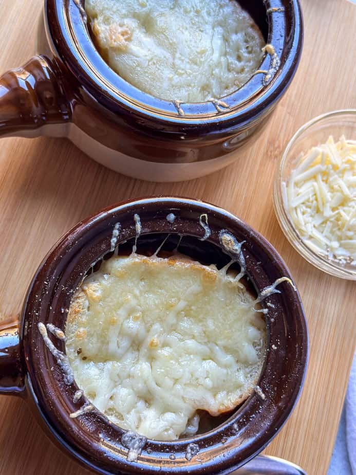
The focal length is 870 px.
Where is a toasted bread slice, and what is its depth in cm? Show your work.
Location: (164, 342)
Edges: (66, 331), (263, 353)
Span in pixels = √((263 - 66)² + (353 - 331)²) = 198 px
Physical span ≈ 8.2 cm
Depth = focal length · physical span / span in pixels = 870 · 8.2 / 198 = 36.0 cm
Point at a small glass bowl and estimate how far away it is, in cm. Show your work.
Location: (290, 163)
Edges: (307, 260), (318, 116)
Span in pixels = √((318 - 307)² + (260 - 116)²) = 144 px
Physical span ≈ 7.0 cm
Depth = focal length · physical span / span in pixels = 870 · 7.0 / 144 = 42.3 cm
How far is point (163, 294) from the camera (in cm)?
36.3
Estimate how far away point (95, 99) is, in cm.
35.1
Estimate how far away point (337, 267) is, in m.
0.413
